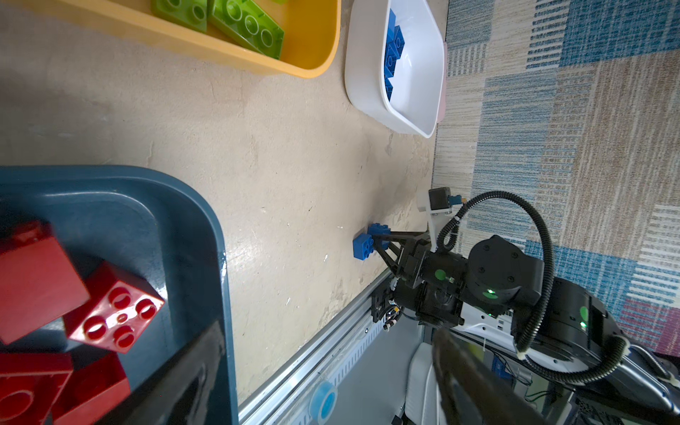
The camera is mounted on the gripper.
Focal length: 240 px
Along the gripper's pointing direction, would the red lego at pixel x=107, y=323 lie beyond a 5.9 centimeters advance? nope
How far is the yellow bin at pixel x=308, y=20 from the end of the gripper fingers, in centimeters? 24.2 centimeters
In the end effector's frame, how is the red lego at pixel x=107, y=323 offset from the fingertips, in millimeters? left by 124 millimeters, down by 26 millimeters and forward by 28 millimeters
